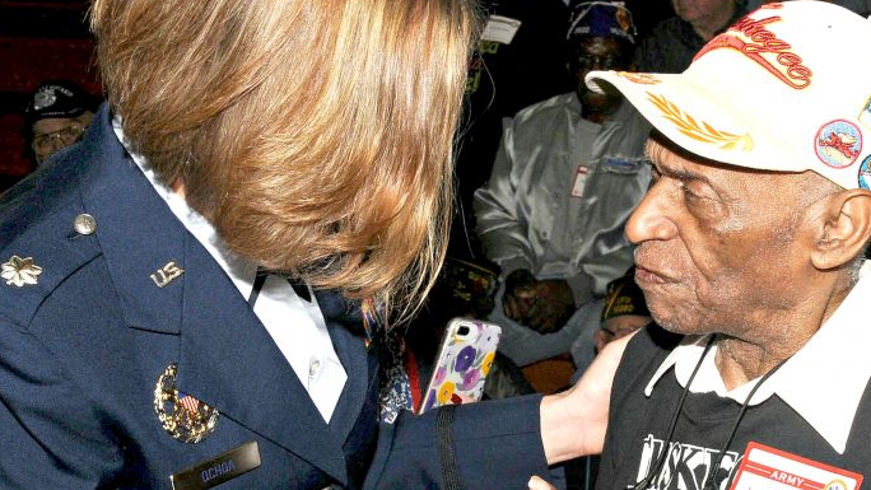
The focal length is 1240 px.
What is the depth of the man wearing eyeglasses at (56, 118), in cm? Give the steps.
Edge pixels: (40, 84), (40, 165)
Real size: about 31.7 cm
Apparent size = 165 - 84 = 81 px
Depth = focal length * real size / apparent size = 1240 * 31.7 / 81 = 485.3 cm
